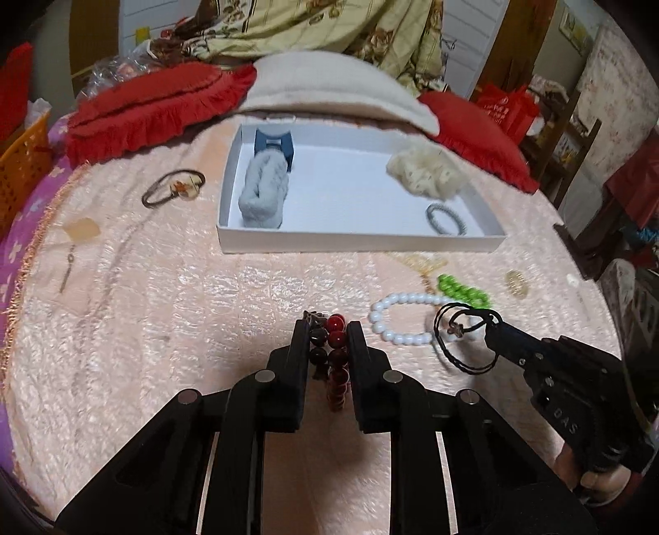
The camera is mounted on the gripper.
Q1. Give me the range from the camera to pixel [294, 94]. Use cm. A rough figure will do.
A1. 36 cm.

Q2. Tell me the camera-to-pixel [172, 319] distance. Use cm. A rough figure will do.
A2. 17 cm.

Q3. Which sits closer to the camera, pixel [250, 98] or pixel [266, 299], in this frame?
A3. Pixel [266, 299].

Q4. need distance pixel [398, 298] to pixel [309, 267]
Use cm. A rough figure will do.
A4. 8 cm.

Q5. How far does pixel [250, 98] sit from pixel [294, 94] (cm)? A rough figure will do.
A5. 8 cm.

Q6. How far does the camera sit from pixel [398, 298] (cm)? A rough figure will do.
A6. 22 cm.

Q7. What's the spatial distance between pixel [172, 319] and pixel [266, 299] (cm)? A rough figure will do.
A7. 8 cm.

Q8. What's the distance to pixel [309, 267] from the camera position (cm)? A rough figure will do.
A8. 22 cm.

